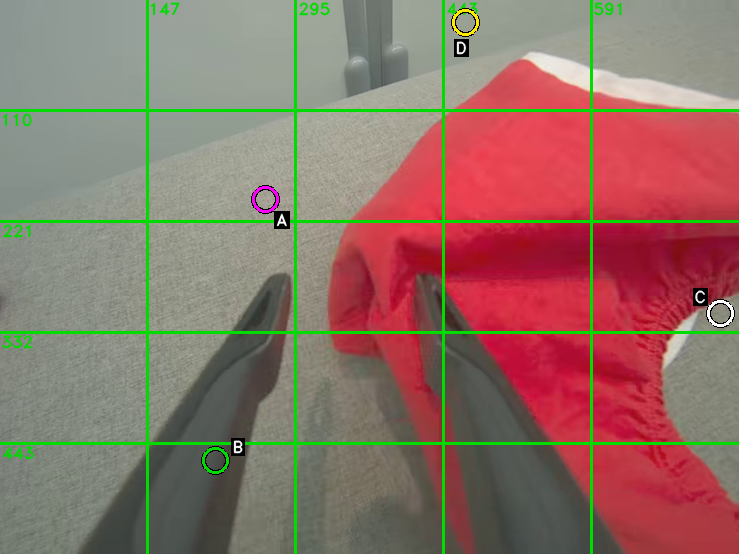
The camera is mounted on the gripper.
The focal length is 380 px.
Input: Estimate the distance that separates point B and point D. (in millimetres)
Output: 704
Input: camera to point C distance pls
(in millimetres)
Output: 185
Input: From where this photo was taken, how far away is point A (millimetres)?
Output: 240
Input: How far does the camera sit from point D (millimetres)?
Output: 586
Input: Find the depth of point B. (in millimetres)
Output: 61
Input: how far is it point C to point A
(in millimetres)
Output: 251
